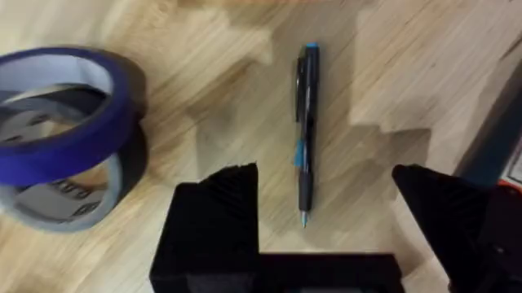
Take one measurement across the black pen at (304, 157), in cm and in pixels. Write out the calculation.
Physical size ≈ 14.7 cm
Endpoints: (302, 224), (308, 43)
Apparent size = √((308 - 302)² + (224 - 43)²) = 181 px
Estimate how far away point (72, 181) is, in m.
0.246
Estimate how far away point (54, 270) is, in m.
0.276
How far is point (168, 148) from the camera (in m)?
0.237
